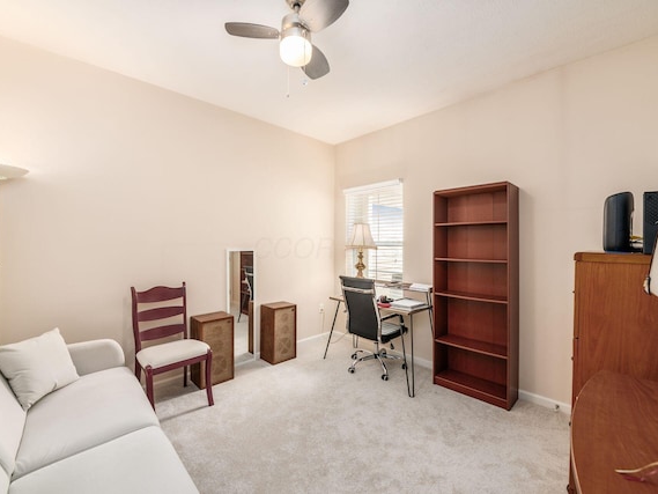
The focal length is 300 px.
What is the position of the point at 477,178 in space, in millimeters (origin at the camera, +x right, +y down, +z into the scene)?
(1441, -666, 2892)

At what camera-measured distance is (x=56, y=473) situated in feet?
3.83

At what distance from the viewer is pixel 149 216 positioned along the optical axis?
272cm

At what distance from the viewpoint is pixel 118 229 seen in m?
2.56

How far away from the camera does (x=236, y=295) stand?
3.27m

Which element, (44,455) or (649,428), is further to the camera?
(44,455)

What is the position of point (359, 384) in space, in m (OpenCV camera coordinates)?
(0.29, 1.31, 2.82)

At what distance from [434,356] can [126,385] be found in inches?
99.5

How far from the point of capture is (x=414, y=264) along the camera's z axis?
3.41 m

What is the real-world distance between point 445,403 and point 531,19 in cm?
285

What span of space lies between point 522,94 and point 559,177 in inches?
32.0

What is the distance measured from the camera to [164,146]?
2.79 meters

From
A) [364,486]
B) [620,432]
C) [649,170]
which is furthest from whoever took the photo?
[649,170]

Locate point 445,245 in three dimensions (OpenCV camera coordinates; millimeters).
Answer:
(1199, -13, 3046)

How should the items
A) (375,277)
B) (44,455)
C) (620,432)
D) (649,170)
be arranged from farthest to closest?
(375,277)
(649,170)
(44,455)
(620,432)

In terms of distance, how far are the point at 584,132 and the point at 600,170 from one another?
12.8 inches

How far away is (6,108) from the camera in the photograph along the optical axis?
6.87 feet

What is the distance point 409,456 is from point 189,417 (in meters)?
1.64

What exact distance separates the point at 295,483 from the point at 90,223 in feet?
8.10

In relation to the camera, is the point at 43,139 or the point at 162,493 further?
the point at 43,139

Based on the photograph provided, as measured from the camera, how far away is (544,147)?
248 centimetres

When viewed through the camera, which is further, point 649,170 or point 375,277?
point 375,277

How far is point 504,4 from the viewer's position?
177 centimetres
